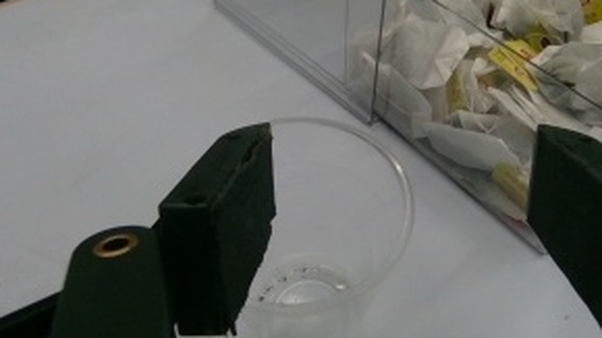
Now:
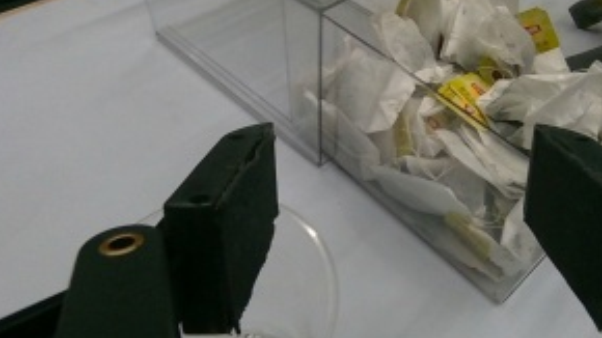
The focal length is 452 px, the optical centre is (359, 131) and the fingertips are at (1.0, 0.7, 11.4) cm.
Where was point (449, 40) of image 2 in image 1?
[501, 7]
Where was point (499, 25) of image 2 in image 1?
out of view
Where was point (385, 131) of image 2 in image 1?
[438, 88]
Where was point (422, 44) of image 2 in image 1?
[474, 10]
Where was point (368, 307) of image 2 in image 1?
[417, 253]
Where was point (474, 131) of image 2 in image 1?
[524, 91]
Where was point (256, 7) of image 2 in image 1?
out of view
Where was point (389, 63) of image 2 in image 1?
[444, 25]
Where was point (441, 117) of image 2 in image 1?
[490, 79]
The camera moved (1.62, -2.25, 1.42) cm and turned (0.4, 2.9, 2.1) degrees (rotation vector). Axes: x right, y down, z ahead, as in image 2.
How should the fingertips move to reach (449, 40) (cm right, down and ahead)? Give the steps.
In image 1: (501, 7)
Lens distortion: small
Corrected for the turn = (501, 7) rotated by (-0.4, -2.9, -2.1) degrees = (472, 7)
Disparity in y = 7 − 40 = -33 px
Pixels from centre = 7 − 131 = -124 px
Depth = (focal length × move down − pixels from centre × move ahead) ÷ disparity = (452 × (-2.25) − (-124) × 1.42) ÷ (-33) = (-1017 − (-176.08)) ÷ (-33) = -840.92 ÷ (-33) = 25.5 cm
Right of the camera = (x − centre x) × depth ÷ focal length = (449 − 359) × 25.5 ÷ 452 = 5.1 cm
Down from the camera = (y − centre y) × depth ÷ focal length = (40 − 131) × 25.5 ÷ 452 = -5.1 cm
From the fingertips = (right, down, depth) − fingertips = (5.1, -5.1, 25.5) − (1.0, 0.7, 11.4) = (4.1, -5.8, 14.1) cm
Between the fingers? no
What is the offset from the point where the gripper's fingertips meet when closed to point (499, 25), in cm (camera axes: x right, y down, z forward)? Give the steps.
In image 1: out of view, so can't triangulate
Estimated depth ≈ 24.4 cm
Right of the camera = (x − centre x) × depth ÷ focal length = (499 − 359) × 24.4 ÷ 452 = 7.6 cm
Down from the camera = (y − centre y) × depth ÷ focal length = (25 − 131) × 24.4 ÷ 452 = -5.7 cm
From the fingertips = (right, down, depth) − fingertips = (7.6, -5.7, 24.4) − (1.0, 0.7, 11.4) = (6.6, -6.4, 13.0) cm
Between the fingers? no
